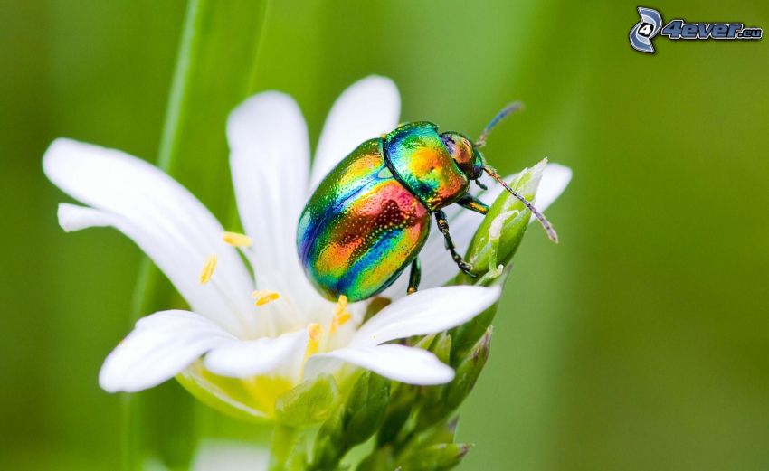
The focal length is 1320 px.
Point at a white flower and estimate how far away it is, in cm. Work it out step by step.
Location: (286, 301)
Edges: (61, 225), (496, 294)
Size in the image = sqrt((496 - 61)^2 + (294 - 225)^2) = 440 px
True size ≈ 1.5 cm
Depth = focal length * true size / size in the image = 1320 * 1.5 / 440 = 4.5 cm
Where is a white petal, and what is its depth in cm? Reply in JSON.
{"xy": [272, 187], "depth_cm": 4.9}
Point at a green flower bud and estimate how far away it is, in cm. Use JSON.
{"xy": [503, 228], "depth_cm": 4.3}
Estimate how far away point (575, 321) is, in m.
0.061
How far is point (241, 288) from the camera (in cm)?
4.7
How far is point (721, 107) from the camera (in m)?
0.065
